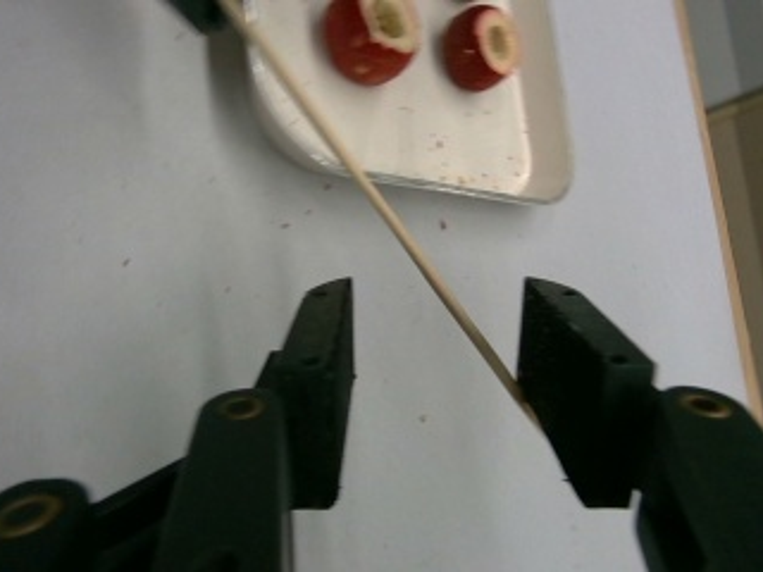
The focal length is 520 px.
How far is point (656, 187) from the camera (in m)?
0.326
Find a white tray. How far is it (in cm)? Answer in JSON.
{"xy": [447, 139], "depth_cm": 20.0}
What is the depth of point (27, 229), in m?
0.111
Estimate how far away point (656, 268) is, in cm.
30.7
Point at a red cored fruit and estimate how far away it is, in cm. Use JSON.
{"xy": [370, 27], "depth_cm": 15.5}
